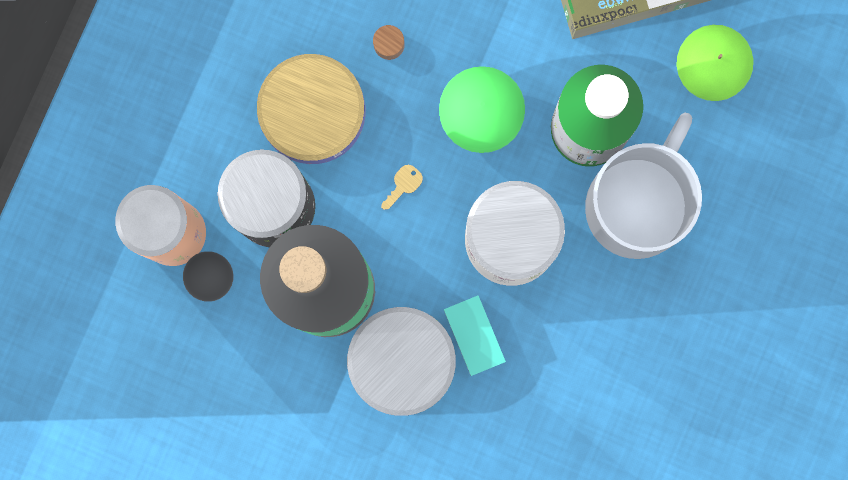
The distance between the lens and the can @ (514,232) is 1.59 metres.
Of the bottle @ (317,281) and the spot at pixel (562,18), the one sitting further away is the spot at pixel (562,18).
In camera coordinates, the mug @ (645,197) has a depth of 1.69 metres.
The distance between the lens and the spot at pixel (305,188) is 1.58 metres.
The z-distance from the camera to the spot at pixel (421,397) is 1.65 metres.
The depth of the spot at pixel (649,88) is 1.70 metres.
